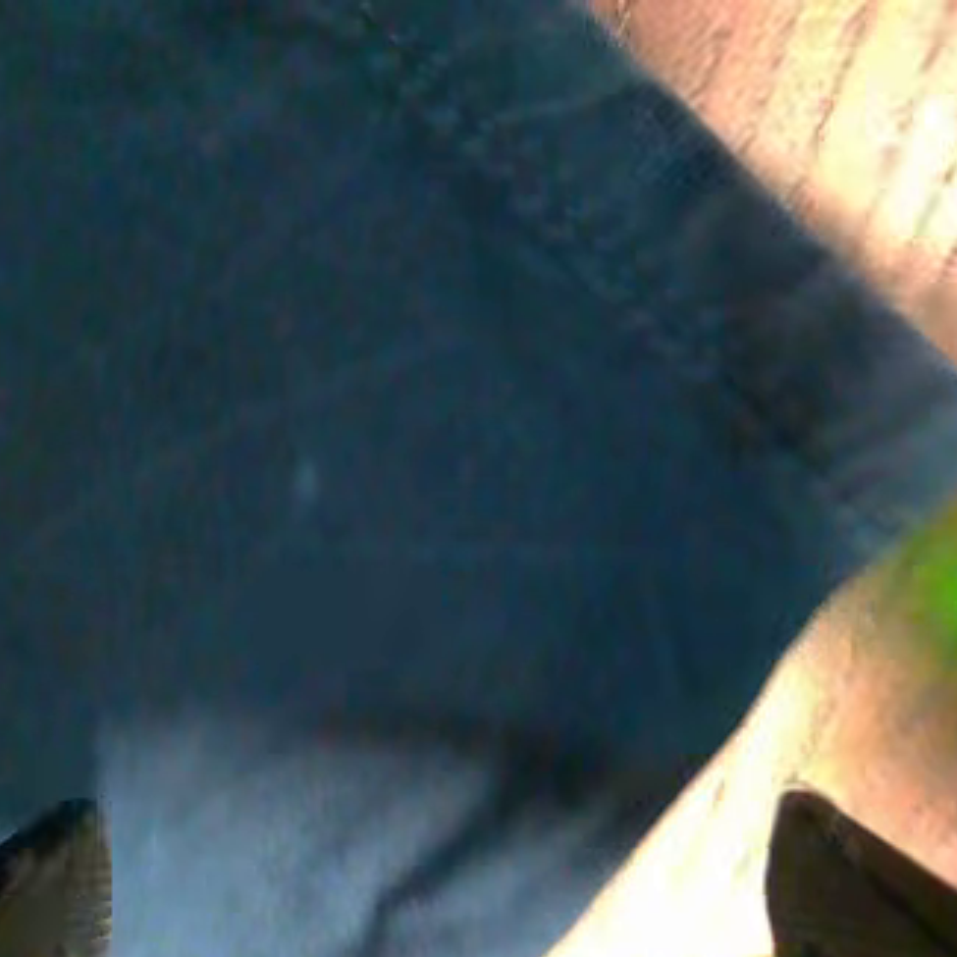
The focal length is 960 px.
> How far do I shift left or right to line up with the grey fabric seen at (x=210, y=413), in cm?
Left: 2.1 centimetres
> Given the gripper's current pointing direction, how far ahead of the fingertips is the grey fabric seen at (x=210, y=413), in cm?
Approximately 1.6 centimetres
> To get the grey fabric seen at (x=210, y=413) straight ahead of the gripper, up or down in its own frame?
Up
